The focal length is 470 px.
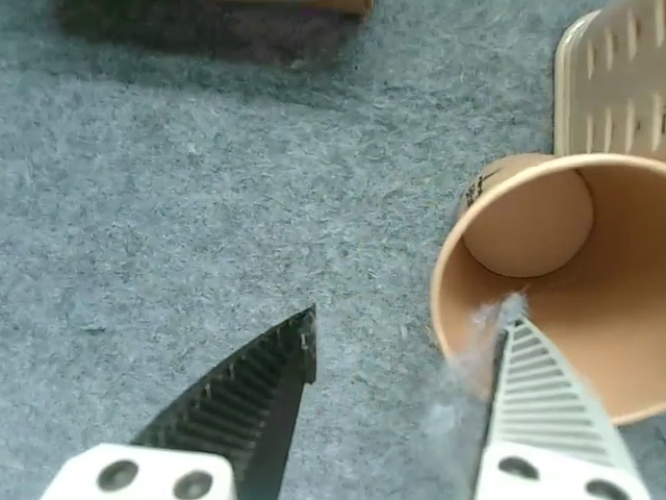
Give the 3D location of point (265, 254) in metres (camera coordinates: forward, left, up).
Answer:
(0.223, 0.032, -0.002)

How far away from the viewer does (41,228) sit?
0.241 m

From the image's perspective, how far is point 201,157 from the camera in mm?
222

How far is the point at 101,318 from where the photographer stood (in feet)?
0.793

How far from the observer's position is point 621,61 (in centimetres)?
14.3

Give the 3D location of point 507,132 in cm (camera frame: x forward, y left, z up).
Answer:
(19.9, -7.4, 4.9)

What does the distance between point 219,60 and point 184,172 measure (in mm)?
53

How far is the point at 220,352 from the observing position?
234mm

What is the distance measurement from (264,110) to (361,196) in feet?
0.193

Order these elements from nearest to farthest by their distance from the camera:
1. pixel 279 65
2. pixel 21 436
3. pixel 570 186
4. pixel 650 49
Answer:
1. pixel 650 49
2. pixel 570 186
3. pixel 279 65
4. pixel 21 436

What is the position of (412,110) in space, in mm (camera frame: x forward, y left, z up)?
(204, -35, 60)

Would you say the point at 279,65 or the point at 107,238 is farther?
the point at 107,238

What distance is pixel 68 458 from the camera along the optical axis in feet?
0.842

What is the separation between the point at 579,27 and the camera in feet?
0.605

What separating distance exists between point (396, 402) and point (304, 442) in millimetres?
51

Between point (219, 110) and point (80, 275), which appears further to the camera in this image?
point (80, 275)

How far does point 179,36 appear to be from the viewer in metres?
0.217

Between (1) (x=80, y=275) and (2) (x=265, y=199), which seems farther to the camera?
(1) (x=80, y=275)

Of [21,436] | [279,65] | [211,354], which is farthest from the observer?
[21,436]

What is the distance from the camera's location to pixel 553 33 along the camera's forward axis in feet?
0.630

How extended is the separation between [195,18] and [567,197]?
0.589 ft

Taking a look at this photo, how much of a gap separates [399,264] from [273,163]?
0.244 feet

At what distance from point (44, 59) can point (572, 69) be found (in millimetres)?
239
